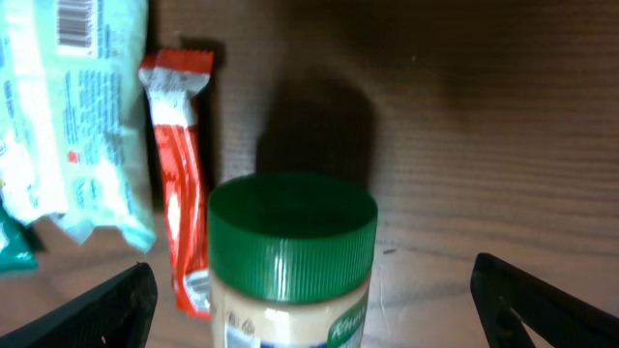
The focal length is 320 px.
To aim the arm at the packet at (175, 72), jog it 5.5 centimetres to the left and 5.5 centimetres up.
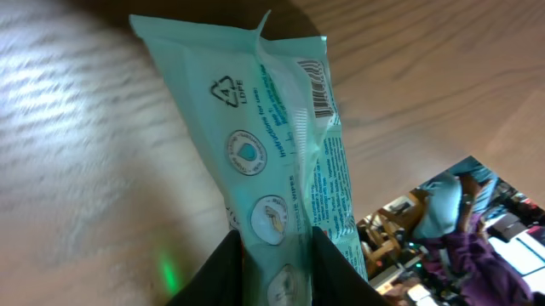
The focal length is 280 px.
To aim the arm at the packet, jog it 0.6 centimetres to the left and 5.6 centimetres up.
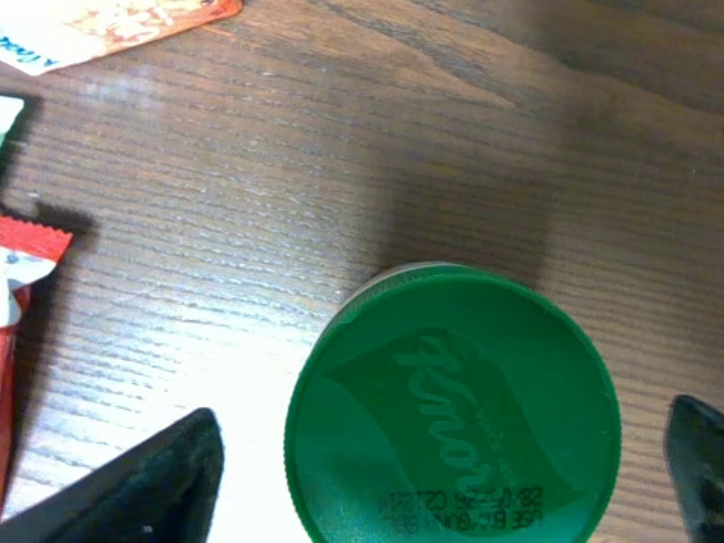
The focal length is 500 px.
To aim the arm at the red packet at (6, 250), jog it 12.9 centimetres to the left and 1.4 centimetres up.
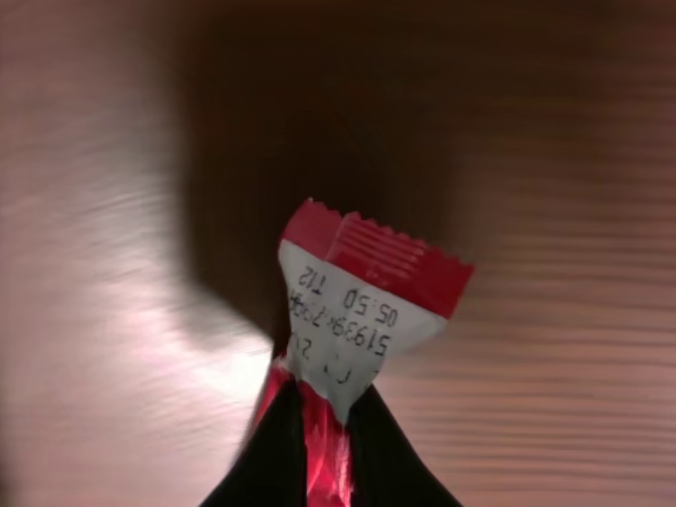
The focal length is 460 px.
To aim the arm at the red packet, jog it 1.0 centimetres to the right and 3.4 centimetres up.
